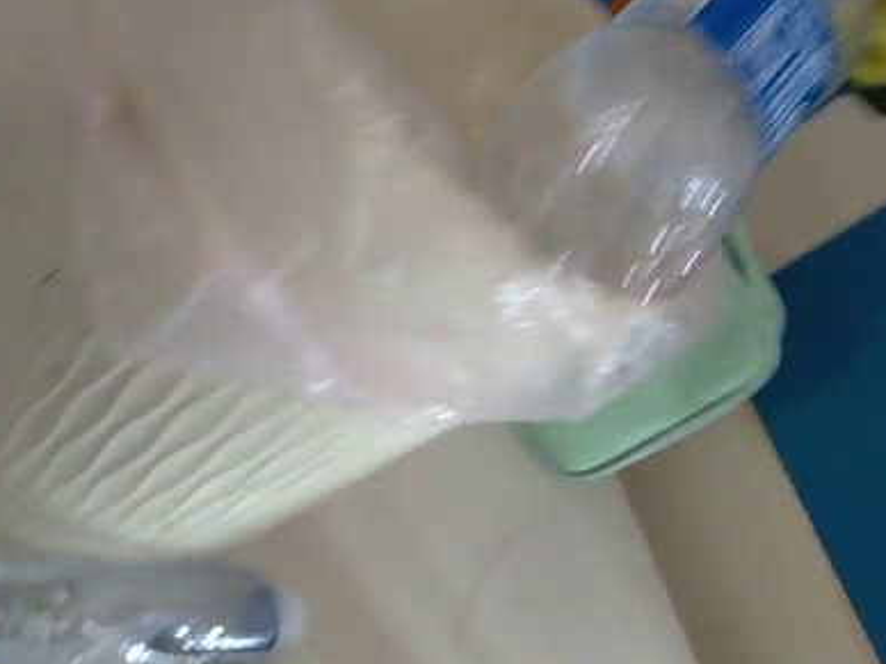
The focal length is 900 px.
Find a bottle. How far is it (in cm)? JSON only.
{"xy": [626, 151], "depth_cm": 21.8}
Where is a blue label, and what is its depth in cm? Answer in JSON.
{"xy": [763, 19], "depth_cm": 21.2}
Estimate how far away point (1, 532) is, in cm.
40.8
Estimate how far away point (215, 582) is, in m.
0.43
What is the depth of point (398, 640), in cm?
55.3
